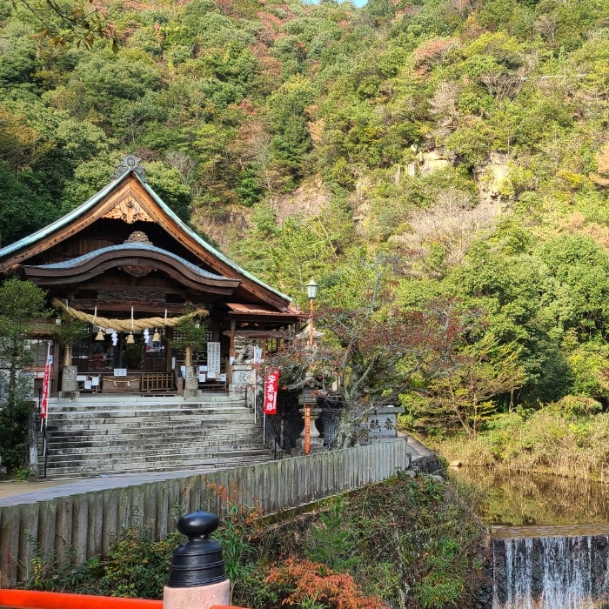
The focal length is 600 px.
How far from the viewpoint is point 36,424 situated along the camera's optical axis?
14.4 m

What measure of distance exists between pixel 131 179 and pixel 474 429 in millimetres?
16970

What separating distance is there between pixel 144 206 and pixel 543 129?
31.3 meters

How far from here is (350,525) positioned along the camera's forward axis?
10.6 meters

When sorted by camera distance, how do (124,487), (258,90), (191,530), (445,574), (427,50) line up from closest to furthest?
1. (191,530)
2. (124,487)
3. (445,574)
4. (427,50)
5. (258,90)

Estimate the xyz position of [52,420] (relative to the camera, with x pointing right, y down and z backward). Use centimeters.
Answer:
(-620, 286, -1487)

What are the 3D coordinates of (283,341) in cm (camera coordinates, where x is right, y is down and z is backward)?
(-71, 124, -2020)

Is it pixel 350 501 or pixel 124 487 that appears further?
pixel 350 501

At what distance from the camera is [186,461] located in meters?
14.3

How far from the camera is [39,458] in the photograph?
13.0m

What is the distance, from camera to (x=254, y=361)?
58.4ft

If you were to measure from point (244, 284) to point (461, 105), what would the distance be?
96.4 feet

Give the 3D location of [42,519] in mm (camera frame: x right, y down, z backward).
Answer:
(-2765, 2270, -6363)

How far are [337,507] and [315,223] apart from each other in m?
34.2

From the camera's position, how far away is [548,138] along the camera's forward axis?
4025cm

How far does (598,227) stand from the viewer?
31938mm

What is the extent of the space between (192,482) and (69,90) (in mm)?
42711

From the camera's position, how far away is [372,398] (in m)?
15.0

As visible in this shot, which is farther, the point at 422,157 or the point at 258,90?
the point at 258,90

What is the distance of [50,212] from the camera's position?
1156 inches

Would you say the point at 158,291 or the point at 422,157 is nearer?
the point at 158,291

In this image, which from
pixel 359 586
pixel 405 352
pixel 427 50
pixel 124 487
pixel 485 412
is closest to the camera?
pixel 124 487

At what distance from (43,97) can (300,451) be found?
37010mm
